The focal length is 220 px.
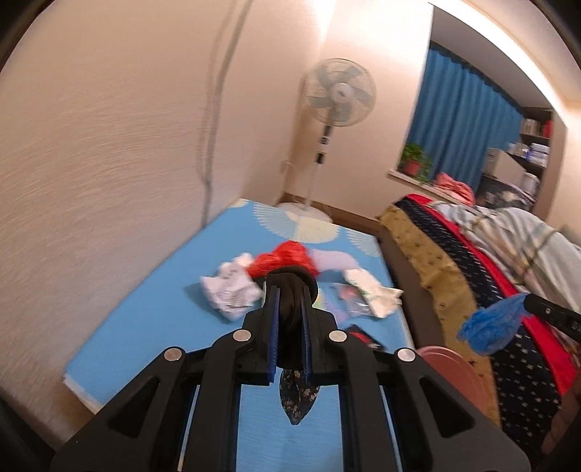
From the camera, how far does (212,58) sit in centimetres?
27.3

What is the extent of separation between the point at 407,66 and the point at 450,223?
51.45 inches

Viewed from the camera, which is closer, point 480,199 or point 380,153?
point 380,153

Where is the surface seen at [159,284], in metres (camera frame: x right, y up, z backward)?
(-0.213, -0.076, -0.315)

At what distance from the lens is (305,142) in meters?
1.527

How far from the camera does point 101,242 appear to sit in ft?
0.654

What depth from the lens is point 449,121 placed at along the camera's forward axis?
1.708 m

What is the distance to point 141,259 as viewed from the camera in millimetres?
295

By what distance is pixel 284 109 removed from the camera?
0.896 m

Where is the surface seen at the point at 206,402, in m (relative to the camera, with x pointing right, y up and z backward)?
(-0.022, -0.044, -0.044)

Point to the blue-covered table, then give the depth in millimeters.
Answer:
(153, 327), 247 millimeters

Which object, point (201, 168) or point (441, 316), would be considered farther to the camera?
point (441, 316)

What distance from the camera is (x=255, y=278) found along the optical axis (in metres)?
0.381

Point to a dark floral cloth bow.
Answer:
[297, 399]

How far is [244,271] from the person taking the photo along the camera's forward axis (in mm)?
371

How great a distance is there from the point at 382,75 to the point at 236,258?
1.644 m

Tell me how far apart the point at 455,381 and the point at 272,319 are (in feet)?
1.812

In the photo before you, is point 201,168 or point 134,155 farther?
point 201,168

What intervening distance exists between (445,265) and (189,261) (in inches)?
27.73
